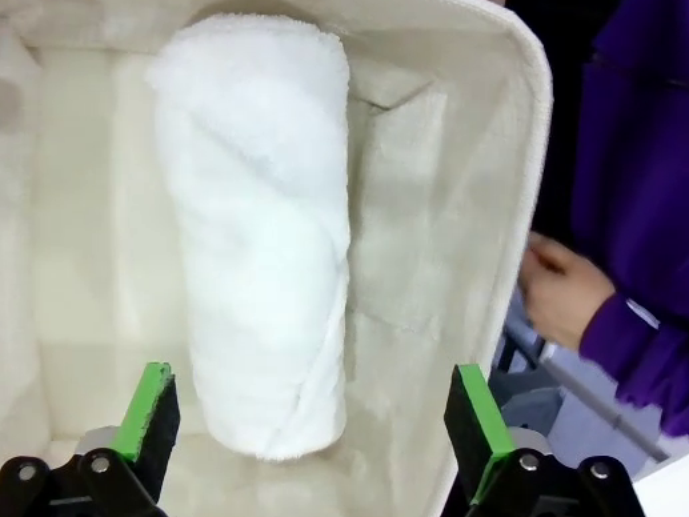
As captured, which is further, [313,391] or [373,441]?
[373,441]

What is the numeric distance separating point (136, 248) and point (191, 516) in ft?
0.519

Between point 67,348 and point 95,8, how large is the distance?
0.189 m

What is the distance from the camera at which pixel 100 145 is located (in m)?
0.222

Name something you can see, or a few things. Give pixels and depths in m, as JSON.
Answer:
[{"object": "white towel", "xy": [255, 196], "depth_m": 0.184}]

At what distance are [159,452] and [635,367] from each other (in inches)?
16.02

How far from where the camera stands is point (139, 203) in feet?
0.789

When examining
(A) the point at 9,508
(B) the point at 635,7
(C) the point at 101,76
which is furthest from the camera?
(B) the point at 635,7

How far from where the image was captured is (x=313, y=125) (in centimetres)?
18.0

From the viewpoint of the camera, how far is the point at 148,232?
0.813 ft

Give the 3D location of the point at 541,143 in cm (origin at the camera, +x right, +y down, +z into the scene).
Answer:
(7.7, -4.5, 17.6)

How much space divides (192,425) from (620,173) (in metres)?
0.384

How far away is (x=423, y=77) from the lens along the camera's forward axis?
220mm

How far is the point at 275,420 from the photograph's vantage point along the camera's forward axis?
233mm

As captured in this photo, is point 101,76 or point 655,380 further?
point 655,380

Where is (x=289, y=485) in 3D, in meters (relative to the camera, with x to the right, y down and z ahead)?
(-0.033, 0.144, 0.283)

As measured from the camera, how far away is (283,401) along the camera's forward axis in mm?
229

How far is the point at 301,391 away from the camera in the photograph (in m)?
0.230
